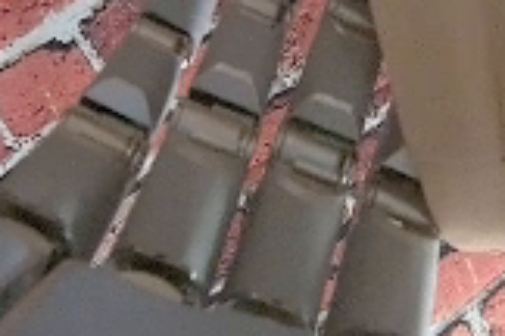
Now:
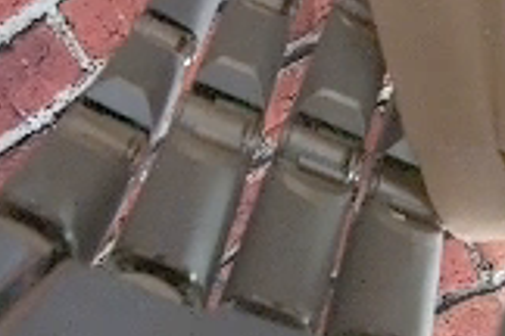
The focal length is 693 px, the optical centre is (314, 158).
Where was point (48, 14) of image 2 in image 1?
out of view
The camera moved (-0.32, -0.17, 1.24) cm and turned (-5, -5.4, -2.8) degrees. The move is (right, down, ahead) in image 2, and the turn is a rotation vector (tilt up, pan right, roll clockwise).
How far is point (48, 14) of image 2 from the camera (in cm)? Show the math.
Match in image 1: out of view, so can't triangulate
Depth ~ 56.9 cm
